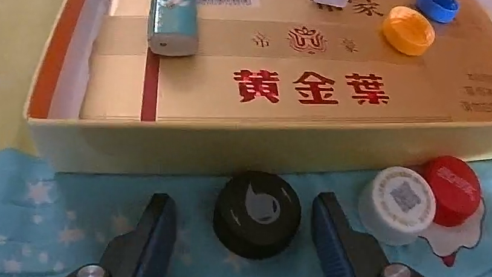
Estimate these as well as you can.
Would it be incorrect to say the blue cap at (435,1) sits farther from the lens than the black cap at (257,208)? no
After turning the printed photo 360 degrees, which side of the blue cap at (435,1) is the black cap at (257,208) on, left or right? left
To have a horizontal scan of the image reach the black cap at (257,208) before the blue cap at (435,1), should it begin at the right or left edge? left
